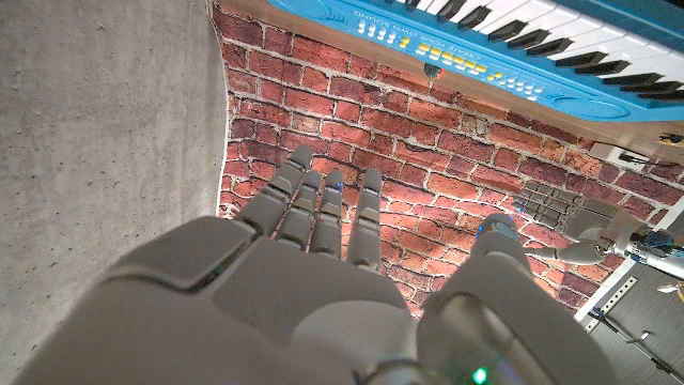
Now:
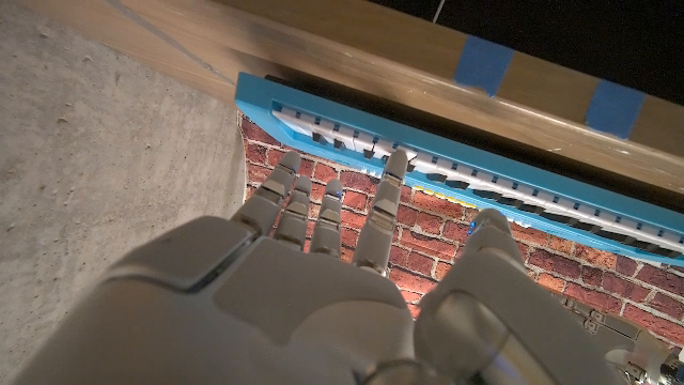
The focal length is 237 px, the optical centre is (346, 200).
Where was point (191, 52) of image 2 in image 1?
out of view
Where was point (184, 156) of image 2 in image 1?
[149, 48]
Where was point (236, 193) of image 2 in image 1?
[218, 104]
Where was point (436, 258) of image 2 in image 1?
[429, 169]
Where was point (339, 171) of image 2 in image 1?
[330, 77]
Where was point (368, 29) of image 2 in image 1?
out of view
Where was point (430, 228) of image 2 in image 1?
[425, 139]
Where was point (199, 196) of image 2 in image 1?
[176, 102]
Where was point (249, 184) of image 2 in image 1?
[231, 92]
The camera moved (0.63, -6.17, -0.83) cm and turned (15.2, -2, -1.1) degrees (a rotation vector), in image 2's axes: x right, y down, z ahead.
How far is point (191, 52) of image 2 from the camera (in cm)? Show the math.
In image 1: out of view, so can't triangulate
Estimated depth: about 22.7 cm
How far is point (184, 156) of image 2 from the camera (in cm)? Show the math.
In image 1: (149, 48)
Lens distortion: small, but non-square pixels can throw off triangulation
Estimated depth: about 58.9 cm
